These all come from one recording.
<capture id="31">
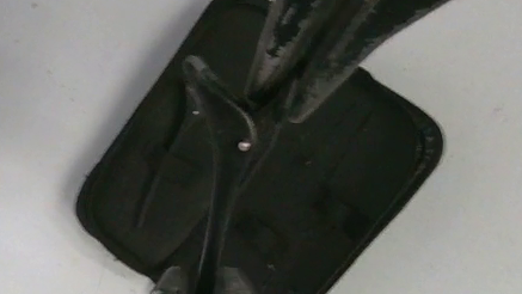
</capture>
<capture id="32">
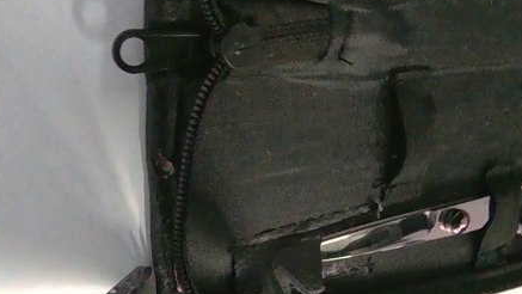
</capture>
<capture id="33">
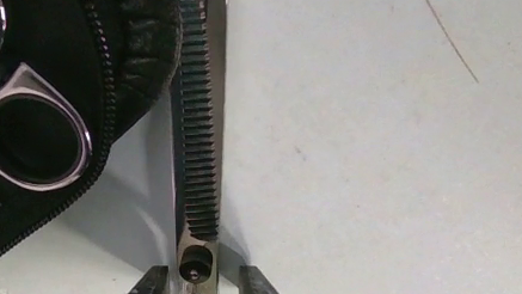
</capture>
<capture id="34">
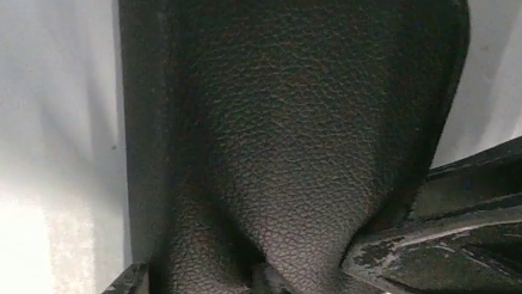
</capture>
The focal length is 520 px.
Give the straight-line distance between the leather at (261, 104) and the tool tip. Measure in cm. 5.2cm
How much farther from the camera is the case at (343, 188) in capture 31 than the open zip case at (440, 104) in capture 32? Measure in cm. 16.6cm
